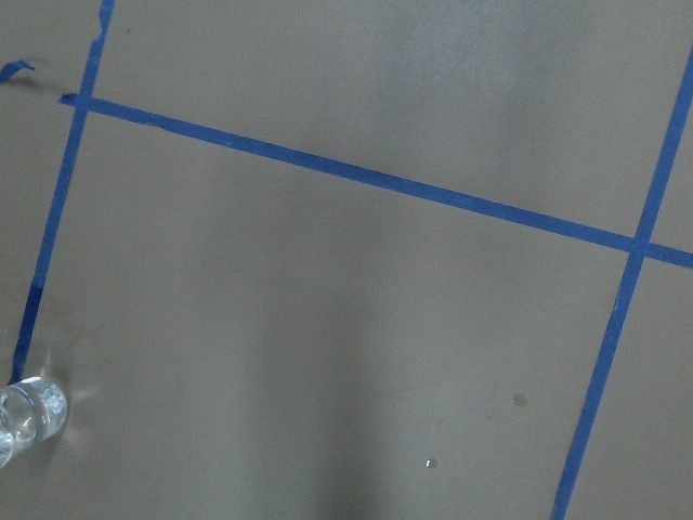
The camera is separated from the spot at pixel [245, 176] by 0.355 m.
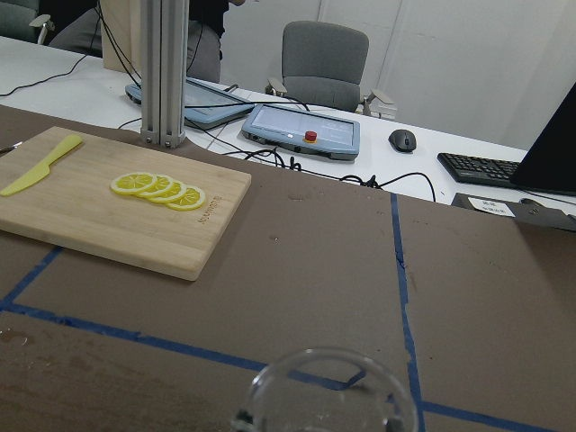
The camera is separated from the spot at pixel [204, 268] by 0.478 m.
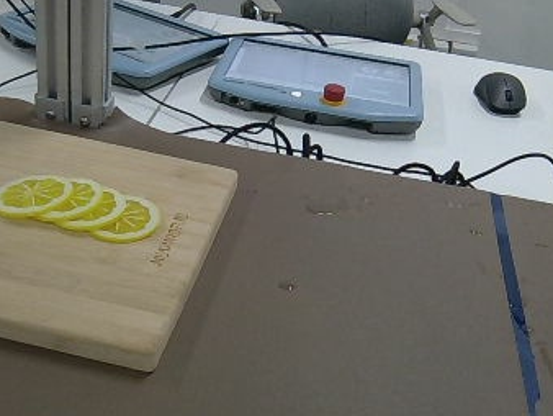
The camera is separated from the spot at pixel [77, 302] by 0.477 m.
